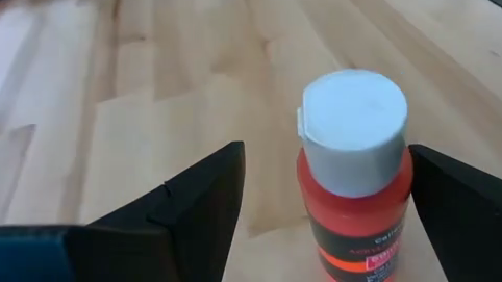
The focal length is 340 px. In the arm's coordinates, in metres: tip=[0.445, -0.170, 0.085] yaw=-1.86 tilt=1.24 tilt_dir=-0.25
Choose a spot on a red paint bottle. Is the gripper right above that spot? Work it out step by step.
Red paint bottle: at (355, 179)
Spot straight below the gripper: (326, 156)
Offset right in the picture ≈ 0.006 m
Offset up in the picture ≈ -0.021 m
Picture right, in the arm's axes = (cos(yaw), sin(yaw)) = (cos(-1.86), sin(-1.86)) = (-0.285, -0.958)
Picture up, in the arm's axes = (-sin(yaw), cos(yaw)) = (0.958, -0.285)
Move = offset right · picture right + offset up · picture up = 0.006 · (-0.285, -0.958) + (-0.021) · (0.958, -0.285) = (-0.022, 0.000) m
Goal = tip + move = (0.445, -0.170) + (-0.022, 0.000) = (0.423, -0.170) m
Length of the move = √((-0.022)² + 0.000²) = 0.022 m
Lined up (within 0.02 m)? 0.022 ≥ 0.02, so no
